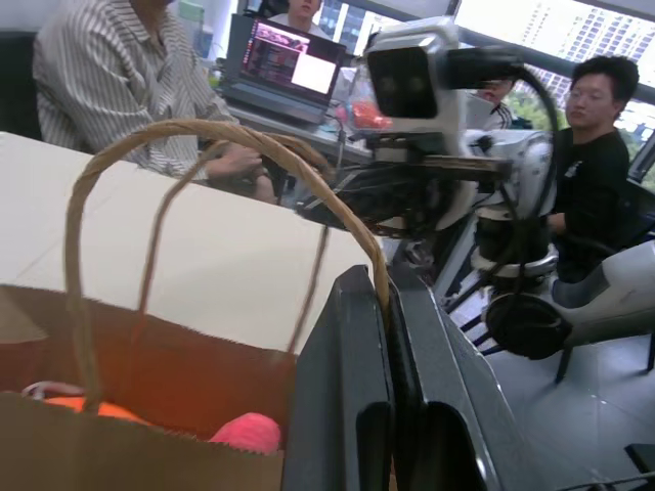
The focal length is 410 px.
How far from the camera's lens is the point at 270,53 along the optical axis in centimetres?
110.8

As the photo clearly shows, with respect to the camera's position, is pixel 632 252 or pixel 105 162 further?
pixel 632 252

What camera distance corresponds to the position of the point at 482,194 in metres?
0.29

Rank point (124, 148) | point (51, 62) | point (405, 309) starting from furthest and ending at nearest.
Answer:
1. point (51, 62)
2. point (124, 148)
3. point (405, 309)

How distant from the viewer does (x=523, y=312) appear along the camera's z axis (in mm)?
361

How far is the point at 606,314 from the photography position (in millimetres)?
339

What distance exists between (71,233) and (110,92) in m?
0.95

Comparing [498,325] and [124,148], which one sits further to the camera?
[498,325]

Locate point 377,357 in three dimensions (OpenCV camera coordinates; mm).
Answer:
(9, 17, 63)

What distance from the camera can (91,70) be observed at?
0.91m

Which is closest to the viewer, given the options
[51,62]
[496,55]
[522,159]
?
[496,55]

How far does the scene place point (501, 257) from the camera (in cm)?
35.2

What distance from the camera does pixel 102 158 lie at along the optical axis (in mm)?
145

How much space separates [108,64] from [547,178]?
97.5cm

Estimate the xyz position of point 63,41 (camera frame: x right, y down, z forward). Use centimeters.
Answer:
(-56.8, -46.2, 89.8)

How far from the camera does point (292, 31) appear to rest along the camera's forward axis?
1075 mm

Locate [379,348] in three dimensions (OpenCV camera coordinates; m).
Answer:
(0.010, 0.016, 0.064)

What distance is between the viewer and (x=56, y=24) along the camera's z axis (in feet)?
2.96

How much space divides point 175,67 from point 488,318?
3.313 feet

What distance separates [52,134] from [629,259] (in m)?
1.19

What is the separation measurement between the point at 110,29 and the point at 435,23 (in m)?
0.94

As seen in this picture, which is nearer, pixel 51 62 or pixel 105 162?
pixel 105 162

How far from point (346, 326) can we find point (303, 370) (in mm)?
10
